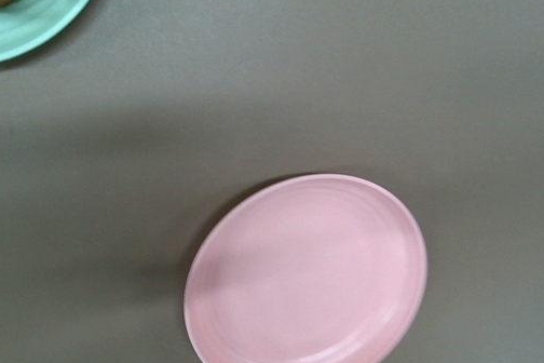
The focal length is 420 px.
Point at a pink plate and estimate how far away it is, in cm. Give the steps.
Location: (308, 280)
Edges: (198, 353), (413, 218)
Size in pixels = sqrt((413 - 198)^2 + (353 - 218)^2) = 254 px
Actual size ≈ 19.6 cm
Depth = focal length * actual size / size in pixels = 420 * 19.6 / 254 = 32.4 cm
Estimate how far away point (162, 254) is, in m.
0.309
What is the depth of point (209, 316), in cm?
32.6
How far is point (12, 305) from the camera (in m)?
0.294
